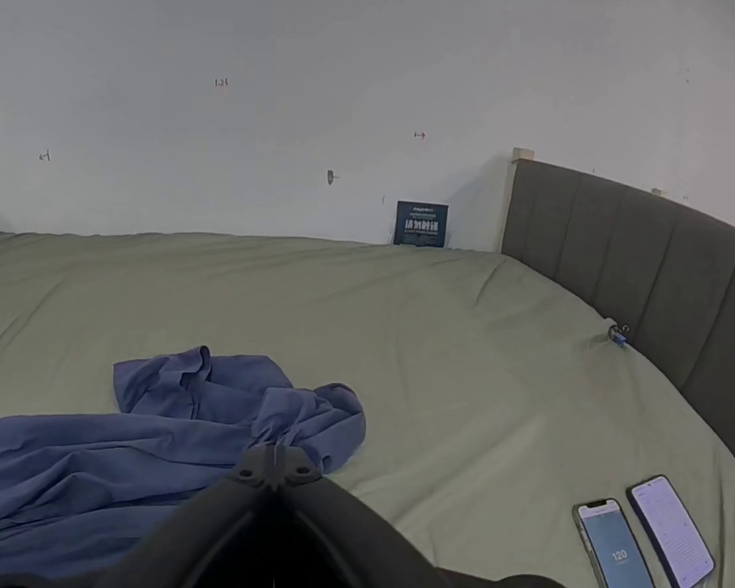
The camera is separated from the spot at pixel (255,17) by 0.884 m.
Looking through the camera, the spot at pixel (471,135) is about 1.158 m away.
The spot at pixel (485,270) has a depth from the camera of 0.975 m.
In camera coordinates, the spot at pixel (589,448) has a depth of 0.433 m.
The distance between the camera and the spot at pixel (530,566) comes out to 0.287 m.
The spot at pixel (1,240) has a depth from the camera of 0.781 m.
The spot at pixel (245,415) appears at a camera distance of 0.391 m.
